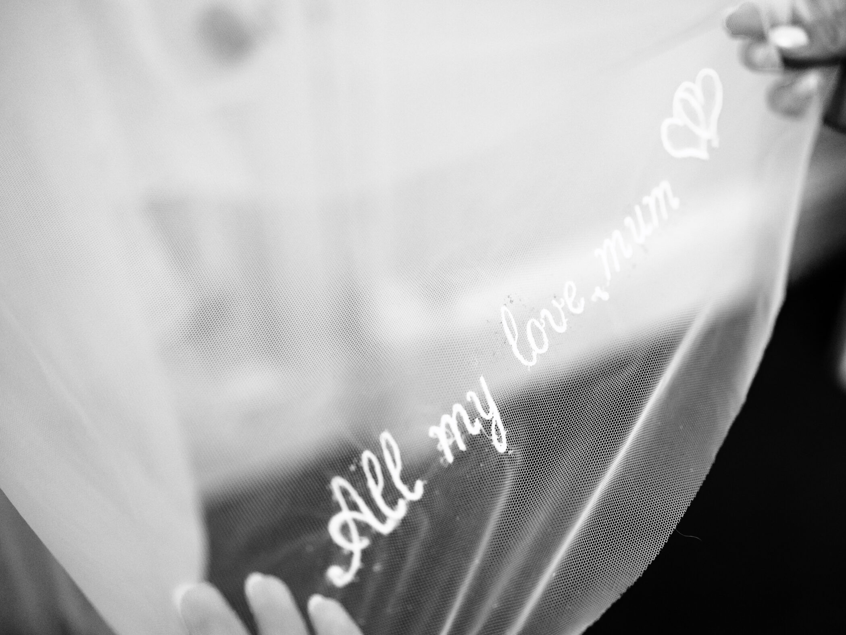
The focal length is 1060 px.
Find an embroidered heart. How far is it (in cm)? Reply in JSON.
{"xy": [694, 117], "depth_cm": 38.9}
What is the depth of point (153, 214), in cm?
30.5
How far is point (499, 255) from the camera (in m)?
0.347
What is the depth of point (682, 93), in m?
0.382
